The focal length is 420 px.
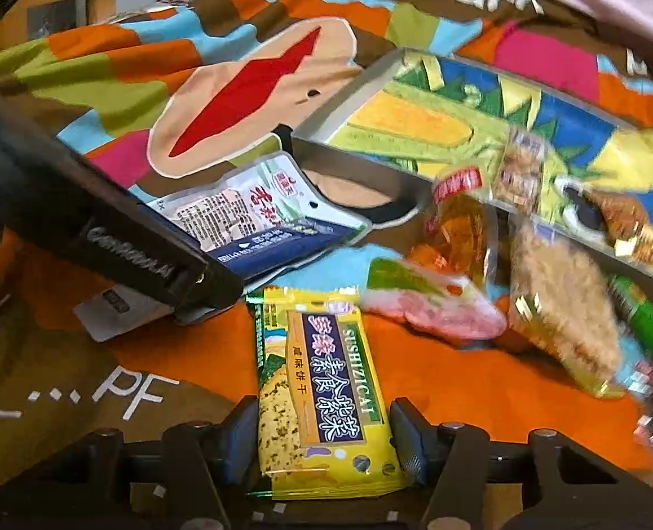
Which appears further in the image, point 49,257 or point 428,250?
point 428,250

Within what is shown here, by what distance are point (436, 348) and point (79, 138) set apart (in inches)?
12.27

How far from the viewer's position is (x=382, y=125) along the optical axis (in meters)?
0.396

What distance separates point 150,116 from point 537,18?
0.516 metres

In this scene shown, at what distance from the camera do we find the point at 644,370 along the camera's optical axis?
7.21 inches

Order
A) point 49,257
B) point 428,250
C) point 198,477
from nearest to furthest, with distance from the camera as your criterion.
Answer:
point 198,477, point 49,257, point 428,250

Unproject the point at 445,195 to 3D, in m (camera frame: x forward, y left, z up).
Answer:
(0.234, -0.068, 0.041)

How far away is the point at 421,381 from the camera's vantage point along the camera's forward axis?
17.6 cm

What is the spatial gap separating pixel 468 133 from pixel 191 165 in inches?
10.41

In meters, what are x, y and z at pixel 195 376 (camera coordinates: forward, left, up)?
(0.167, 0.055, -0.046)

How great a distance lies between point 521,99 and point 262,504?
1.563ft

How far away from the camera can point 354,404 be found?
0.445 feet

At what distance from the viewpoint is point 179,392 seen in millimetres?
159

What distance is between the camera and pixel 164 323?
187 mm

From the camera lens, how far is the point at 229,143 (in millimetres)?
337

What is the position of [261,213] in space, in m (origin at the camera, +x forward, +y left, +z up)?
(0.270, 0.042, 0.034)

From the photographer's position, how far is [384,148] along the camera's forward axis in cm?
37.1

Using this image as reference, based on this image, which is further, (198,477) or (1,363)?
(1,363)

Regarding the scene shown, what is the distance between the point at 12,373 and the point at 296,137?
0.266 m

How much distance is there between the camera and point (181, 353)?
6.89 inches

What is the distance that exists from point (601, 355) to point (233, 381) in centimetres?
17.8

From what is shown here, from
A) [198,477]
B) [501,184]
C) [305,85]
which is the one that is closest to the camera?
[198,477]

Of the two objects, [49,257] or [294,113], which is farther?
[294,113]
